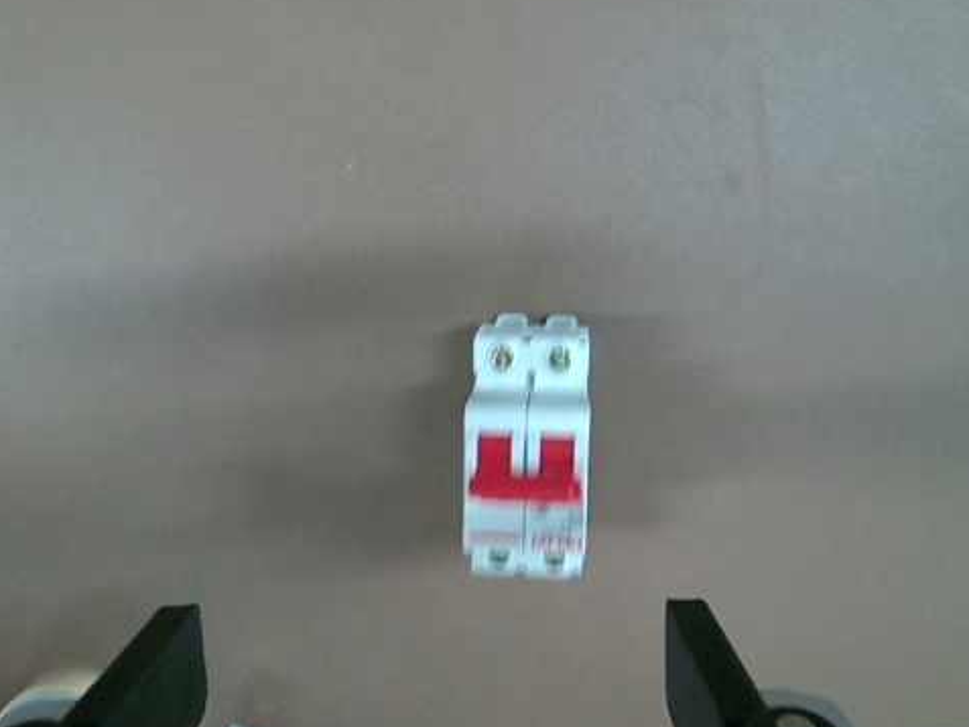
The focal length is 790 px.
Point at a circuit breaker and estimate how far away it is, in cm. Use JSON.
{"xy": [529, 472], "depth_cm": 22.3}
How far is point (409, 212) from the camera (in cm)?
28.1
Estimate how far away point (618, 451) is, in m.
0.29
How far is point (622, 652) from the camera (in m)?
0.30
